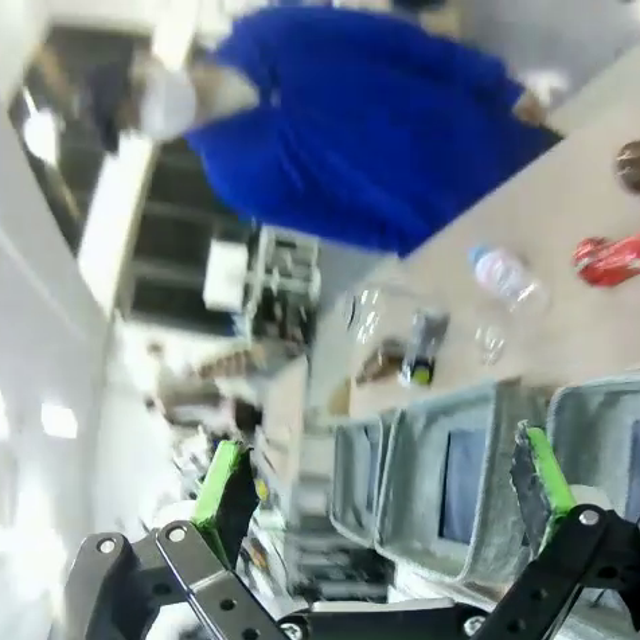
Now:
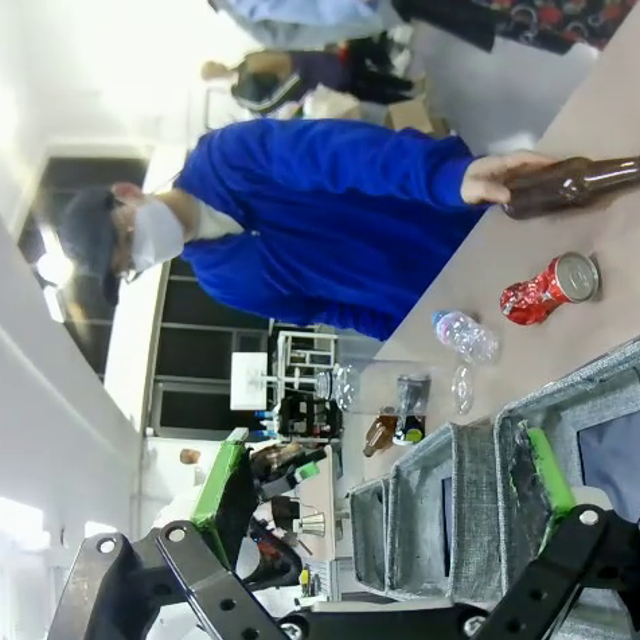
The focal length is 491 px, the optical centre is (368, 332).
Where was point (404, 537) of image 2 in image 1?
[398, 485]
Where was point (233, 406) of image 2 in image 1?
[206, 298]
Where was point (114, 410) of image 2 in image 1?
[86, 294]
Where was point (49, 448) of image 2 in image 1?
[15, 327]
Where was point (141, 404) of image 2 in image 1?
[113, 287]
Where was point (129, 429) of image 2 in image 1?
[99, 312]
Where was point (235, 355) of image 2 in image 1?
[215, 246]
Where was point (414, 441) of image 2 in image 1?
[421, 383]
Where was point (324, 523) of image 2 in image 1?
[290, 439]
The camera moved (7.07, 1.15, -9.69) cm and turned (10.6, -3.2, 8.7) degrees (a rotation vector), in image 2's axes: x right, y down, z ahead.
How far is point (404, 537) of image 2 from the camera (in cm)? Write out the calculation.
Same point in image 1: (398, 485)
Lens distortion: too large to triangulate
Estimated depth: about 76.6 cm
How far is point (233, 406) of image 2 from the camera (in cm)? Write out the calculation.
Same point in image 1: (206, 298)
Lens distortion: small
Corrected for the turn = (206, 298) rotated by (-10.6, 3.2, -8.7) degrees = (238, 411)
Disparity in x = 238 - 233 = 5 px, too small to triangulate
Estimated depth: about 629.3 cm
